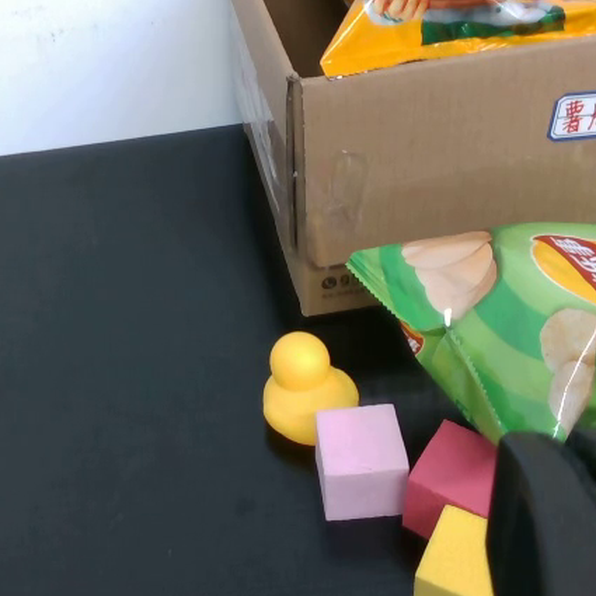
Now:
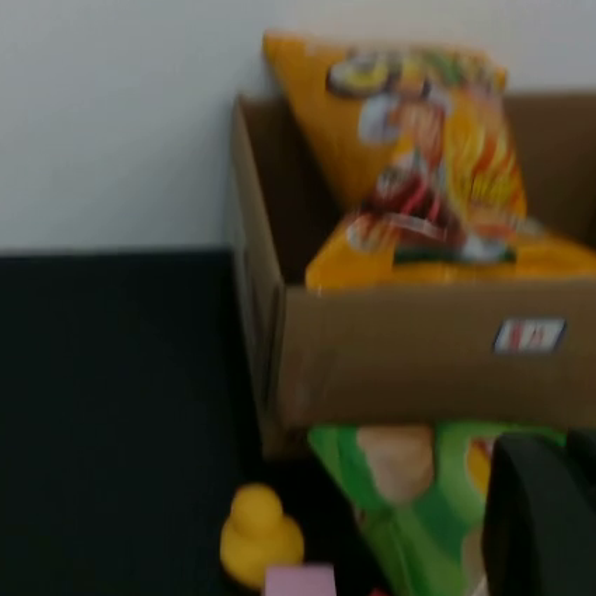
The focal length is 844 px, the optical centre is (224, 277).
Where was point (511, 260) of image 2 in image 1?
[558, 22]
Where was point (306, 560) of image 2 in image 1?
[362, 404]
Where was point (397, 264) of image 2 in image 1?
[427, 43]
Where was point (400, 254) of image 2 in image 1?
[429, 26]
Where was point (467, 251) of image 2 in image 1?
[507, 14]
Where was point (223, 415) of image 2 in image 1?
[253, 278]
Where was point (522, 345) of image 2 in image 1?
[582, 128]
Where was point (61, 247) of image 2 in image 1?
[60, 143]
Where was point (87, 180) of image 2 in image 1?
[77, 58]
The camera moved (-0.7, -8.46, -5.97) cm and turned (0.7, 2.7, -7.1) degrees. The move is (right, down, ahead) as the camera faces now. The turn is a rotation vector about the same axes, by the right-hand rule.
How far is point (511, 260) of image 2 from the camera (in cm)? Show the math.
In image 1: (558, 22)
Lens distortion: small
Corrected for the turn = (558, 22) rotated by (-0.7, -2.7, 7.1) degrees = (539, 77)
Shift in y = 77 - 260 = -183 px
Pixels from centre = 77 - 277 = -200 px
Depth = (focal length * move down - pixels from centre * move ahead) / shift = (844 * (-8.46) - (-200) * (-5.97)) / (-183) = (-7140.24 - 1194) / (-183) = -8334.24 / (-183) = 45.5 cm
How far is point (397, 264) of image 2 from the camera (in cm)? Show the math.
In image 1: (427, 43)
Lens distortion: small
Corrected for the turn = (427, 43) rotated by (-0.7, -2.7, 7.1) degrees = (411, 81)
Shift in y = 81 - 264 = -183 px
Pixels from centre = 81 - 277 = -196 px
Depth = (focal length * move down - pixels from centre * move ahead) / shift = (844 * (-8.46) - (-196) * (-5.97)) / (-183) = (-7140.24 - 1170.12) / (-183) = -8310.36 / (-183) = 45.4 cm
